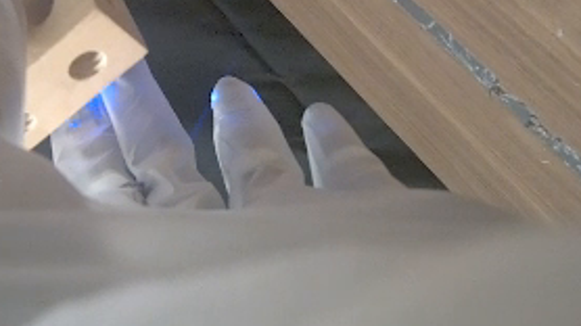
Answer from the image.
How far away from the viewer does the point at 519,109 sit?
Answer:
0.290 meters
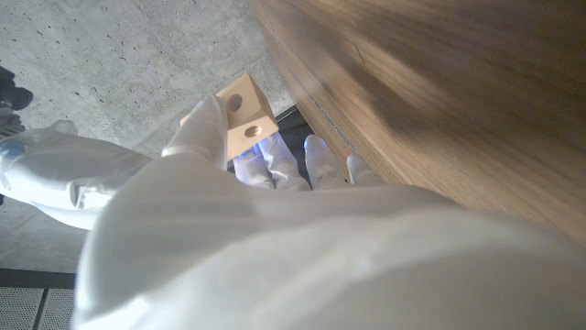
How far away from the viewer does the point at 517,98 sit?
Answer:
0.087 meters
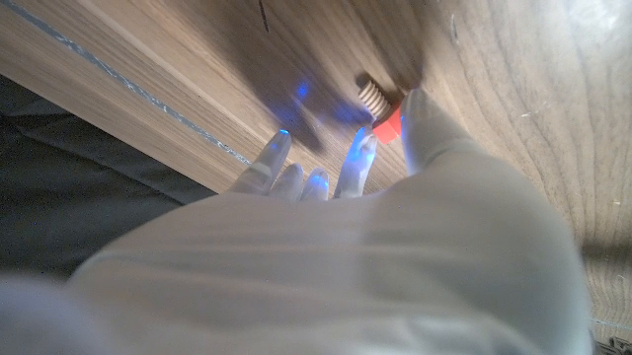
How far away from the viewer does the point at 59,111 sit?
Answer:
0.367 meters
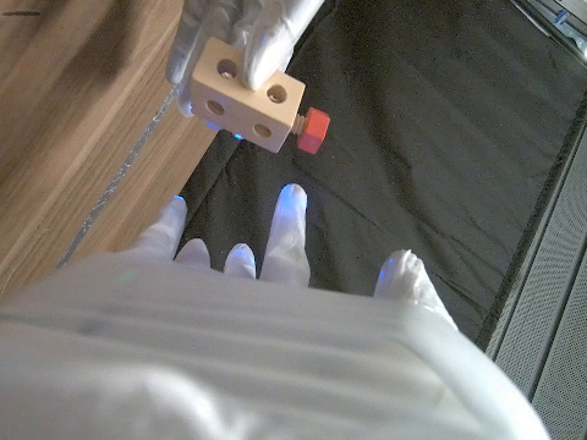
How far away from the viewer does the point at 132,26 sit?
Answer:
0.229 meters
